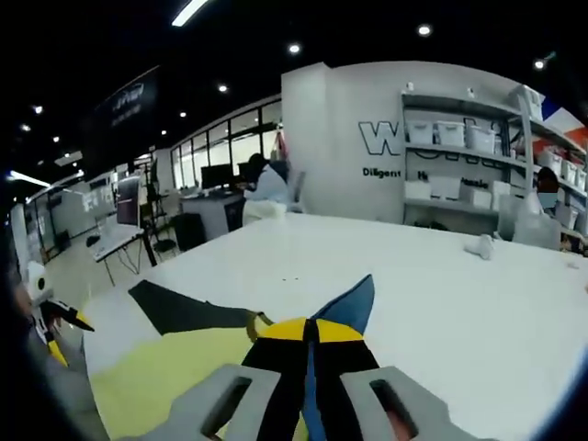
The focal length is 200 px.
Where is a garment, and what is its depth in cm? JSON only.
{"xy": [272, 187], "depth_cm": 215.9}
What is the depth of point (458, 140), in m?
1.236
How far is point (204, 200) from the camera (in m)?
2.283
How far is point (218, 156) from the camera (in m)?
4.496
